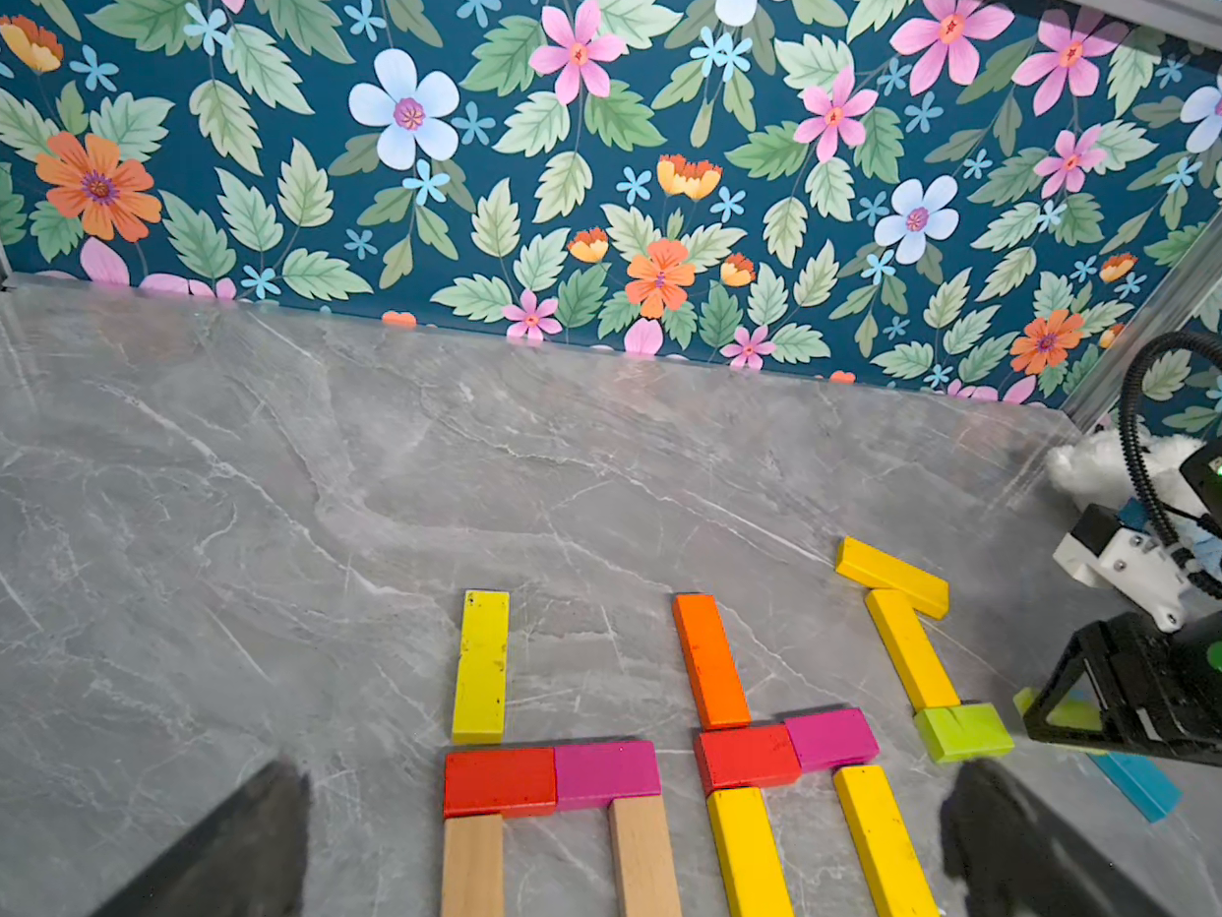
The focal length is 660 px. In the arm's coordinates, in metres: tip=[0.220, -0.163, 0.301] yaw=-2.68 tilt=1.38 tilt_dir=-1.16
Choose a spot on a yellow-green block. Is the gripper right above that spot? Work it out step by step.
Yellow-green block: at (886, 854)
Spot straight below the gripper: below the image
Error right in the image ≈ 0.223 m
Error up in the image ≈ 0.110 m
Image right, in the arm's axes = (cos(yaw), sin(yaw)) = (cos(-2.68), sin(-2.68)) = (-0.895, -0.445)
Image up, in the arm's axes = (-sin(yaw), cos(yaw)) = (0.445, -0.895)
Move = error right * image right + error up * image up = 0.223 * (-0.895, -0.445) + 0.110 * (0.445, -0.895) = (-0.151, -0.198) m
Goal = tip + move = (0.220, -0.163) + (-0.151, -0.198) = (0.069, -0.361) m
Distance to move = sqrt((-0.151)^2 + (-0.198)^2) = 0.249 m
Lined up (within 0.02 m)? 0.249 >= 0.02, so no
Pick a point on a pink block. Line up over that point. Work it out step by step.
Pink block: at (605, 772)
Spot straight below the gripper: below the image
Error right in the image ≈ 0.054 m
Error up in the image ≈ 0.135 m
Image right, in the arm's axes = (cos(yaw), sin(yaw)) = (cos(-2.68), sin(-2.68)) = (-0.895, -0.445)
Image up, in the arm's axes = (-sin(yaw), cos(yaw)) = (0.445, -0.895)
Move = error right * image right + error up * image up = 0.054 * (-0.895, -0.445) + 0.135 * (0.445, -0.895) = (0.012, -0.145) m
Goal = tip + move = (0.220, -0.163) + (0.012, -0.145) = (0.232, -0.308) m
Distance to move = sqrt(0.012^2 + (-0.145)^2) = 0.145 m
Lined up before moving (within 0.02 m)? 0.145 >= 0.02, so no
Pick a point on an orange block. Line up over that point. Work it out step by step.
Orange block: at (697, 613)
Spot straight below the gripper: below the image
Error right in the image ≈ 0.114 m
Error up in the image ≈ 0.245 m
Image right, in the arm's axes = (cos(yaw), sin(yaw)) = (cos(-2.68), sin(-2.68)) = (-0.895, -0.445)
Image up, in the arm's axes = (-sin(yaw), cos(yaw)) = (0.445, -0.895)
Move = error right * image right + error up * image up = 0.114 * (-0.895, -0.445) + 0.245 * (0.445, -0.895) = (0.007, -0.270) m
Goal = tip + move = (0.220, -0.163) + (0.007, -0.270) = (0.227, -0.433) m
Distance to move = sqrt(0.007^2 + (-0.270)^2) = 0.270 m
Lined up before moving (within 0.02 m)? 0.270 >= 0.02, so no
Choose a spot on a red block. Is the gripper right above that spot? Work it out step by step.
Red block: at (493, 780)
Spot straight below the gripper: below the image
Error right in the image ≈ -0.008 m
Error up in the image ≈ 0.123 m
Image right, in the arm's axes = (cos(yaw), sin(yaw)) = (cos(-2.68), sin(-2.68)) = (-0.895, -0.445)
Image up, in the arm's axes = (-sin(yaw), cos(yaw)) = (0.445, -0.895)
Move = error right * image right + error up * image up = -0.008 * (-0.895, -0.445) + 0.123 * (0.445, -0.895) = (0.062, -0.107) m
Goal = tip + move = (0.220, -0.163) + (0.062, -0.107) = (0.282, -0.270) m
Distance to move = sqrt(0.062^2 + (-0.107)^2) = 0.124 m
Lined up (within 0.02 m)? 0.124 >= 0.02, so no
